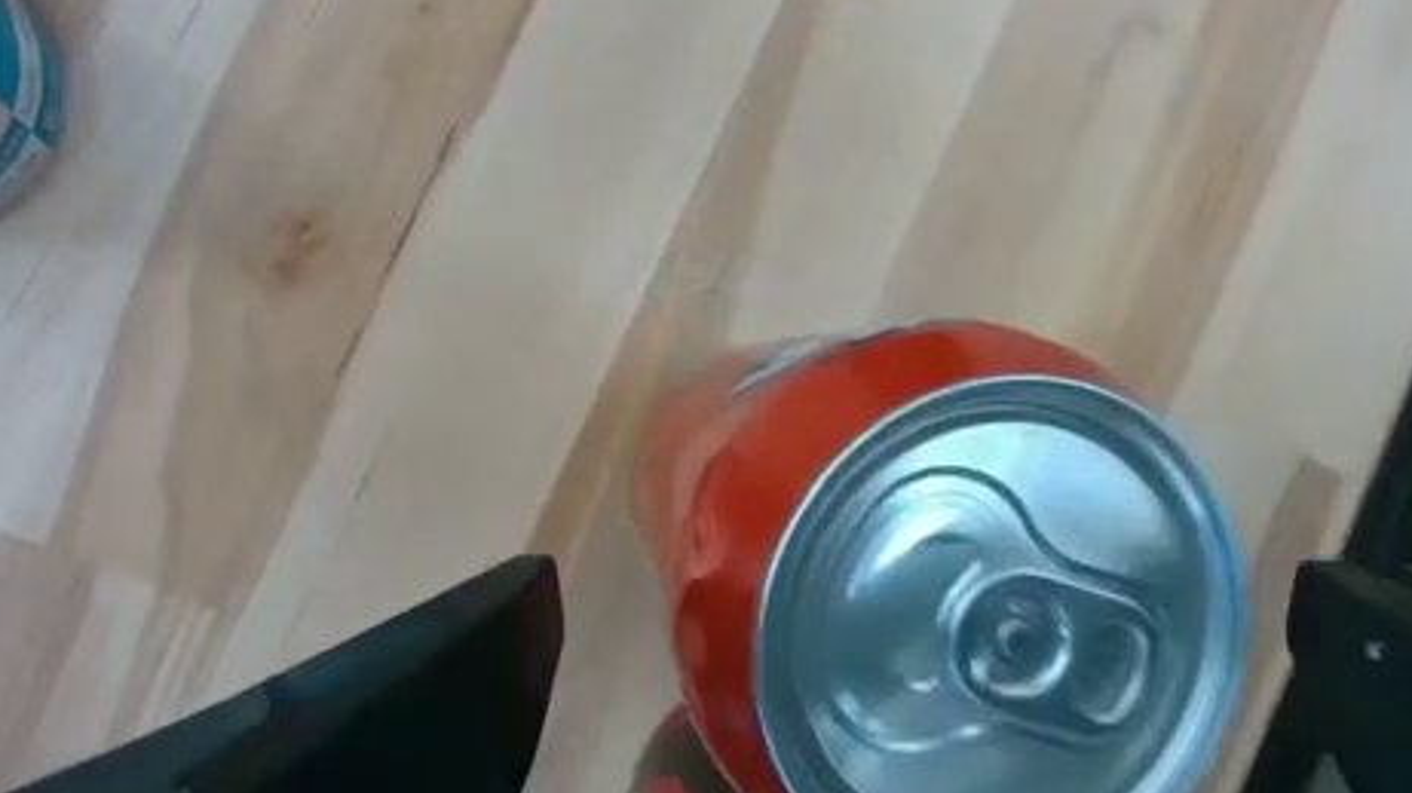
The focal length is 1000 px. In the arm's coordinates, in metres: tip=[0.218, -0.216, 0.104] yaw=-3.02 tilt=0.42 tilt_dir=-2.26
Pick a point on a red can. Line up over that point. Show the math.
Red can: pixel (954, 604)
Going straight down, the gripper lands at: (930, 602)
Offset right in the picture ≈ -0.003 m
Offset up in the picture ≈ 0.003 m
Picture right, in the arm's axes = (cos(yaw), sin(yaw)) = (cos(-3.02), sin(-3.02)) = (-0.993, -0.121)
Picture up, in the arm's axes = (-sin(yaw), cos(yaw)) = (0.121, -0.993)
Move = offset right * picture right + offset up * picture up = -0.003 * (-0.993, -0.121) + 0.003 * (0.121, -0.993) = (0.003, -0.003) m
Goal = tip + move = (0.218, -0.216) + (0.003, -0.003) = (0.221, -0.219) m
Length of the move = sqrt(0.003^2 + (-0.003)^2) = 0.004 m
Lined up to begin with (within 0.02 m)? 0.004 < 0.02, so yes
